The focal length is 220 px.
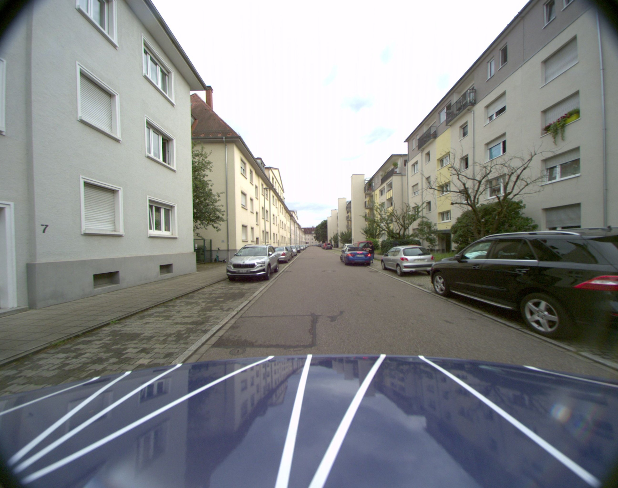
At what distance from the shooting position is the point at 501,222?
13.2m

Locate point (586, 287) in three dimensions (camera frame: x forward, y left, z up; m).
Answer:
(3.04, -3.88, -0.58)

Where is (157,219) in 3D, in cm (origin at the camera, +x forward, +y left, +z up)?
(953, 671, 118)

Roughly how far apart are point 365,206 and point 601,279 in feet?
148

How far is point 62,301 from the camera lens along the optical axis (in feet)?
17.7

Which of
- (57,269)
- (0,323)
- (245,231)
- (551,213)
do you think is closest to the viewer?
(0,323)

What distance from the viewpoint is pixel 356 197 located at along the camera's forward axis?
46453 mm

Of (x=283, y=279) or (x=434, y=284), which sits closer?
(x=434, y=284)

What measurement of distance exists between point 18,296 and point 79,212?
235 centimetres

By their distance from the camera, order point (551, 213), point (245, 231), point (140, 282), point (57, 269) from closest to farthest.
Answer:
point (57, 269), point (140, 282), point (551, 213), point (245, 231)

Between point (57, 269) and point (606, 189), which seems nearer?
point (57, 269)

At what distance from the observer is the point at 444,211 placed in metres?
21.3

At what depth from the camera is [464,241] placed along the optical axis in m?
13.7

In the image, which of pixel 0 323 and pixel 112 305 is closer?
pixel 0 323

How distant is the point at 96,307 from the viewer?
5.69m

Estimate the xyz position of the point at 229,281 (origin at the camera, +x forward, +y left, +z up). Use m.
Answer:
(9.47, 3.55, -1.53)

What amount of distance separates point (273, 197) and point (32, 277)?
30.6 metres

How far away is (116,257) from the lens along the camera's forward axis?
23.1ft

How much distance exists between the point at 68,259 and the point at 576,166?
21.1m

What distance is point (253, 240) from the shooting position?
2371 centimetres

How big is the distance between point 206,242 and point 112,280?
37.6ft

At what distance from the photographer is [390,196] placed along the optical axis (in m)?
36.0

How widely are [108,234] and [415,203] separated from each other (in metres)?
28.7
